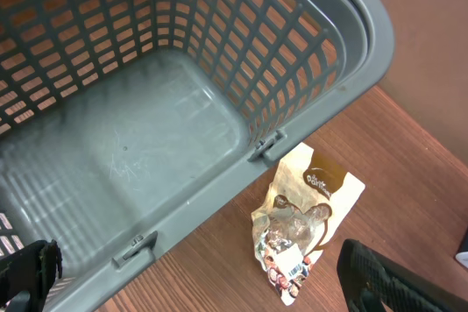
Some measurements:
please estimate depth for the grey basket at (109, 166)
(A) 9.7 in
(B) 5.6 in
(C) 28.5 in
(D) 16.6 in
(D) 16.6 in
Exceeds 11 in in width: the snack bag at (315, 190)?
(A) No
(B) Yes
(A) No
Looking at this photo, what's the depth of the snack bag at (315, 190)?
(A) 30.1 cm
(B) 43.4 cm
(B) 43.4 cm
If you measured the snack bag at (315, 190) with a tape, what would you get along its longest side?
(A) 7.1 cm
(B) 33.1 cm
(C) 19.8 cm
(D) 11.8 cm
(C) 19.8 cm
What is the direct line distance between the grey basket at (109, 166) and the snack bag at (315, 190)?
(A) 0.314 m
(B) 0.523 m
(A) 0.314 m
